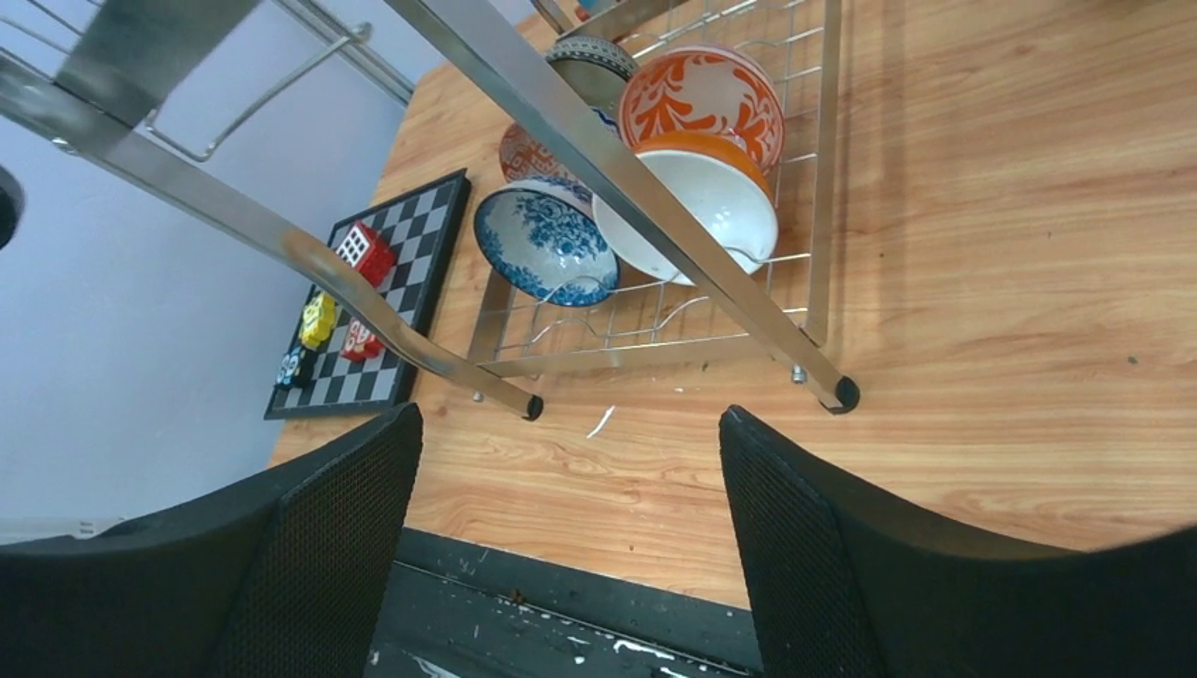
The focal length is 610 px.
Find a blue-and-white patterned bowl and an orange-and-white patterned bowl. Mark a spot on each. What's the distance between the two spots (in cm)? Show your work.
Blue-and-white patterned bowl: at (546, 250), depth ~ 50.9 cm
Orange-and-white patterned bowl: at (700, 91), depth ~ 43.8 cm
Difference across the image ~ 15.7 cm
Depth difference = 50.9 - 43.8 = 7.1 cm
Straight-line distance = sqrt(difference across the image**2 + depth difference**2) = sqrt(15.7**2 + 7.1**2) = 17.2 cm
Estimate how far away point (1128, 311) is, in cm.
29.9
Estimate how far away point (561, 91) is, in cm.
19.0
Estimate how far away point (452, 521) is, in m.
0.539
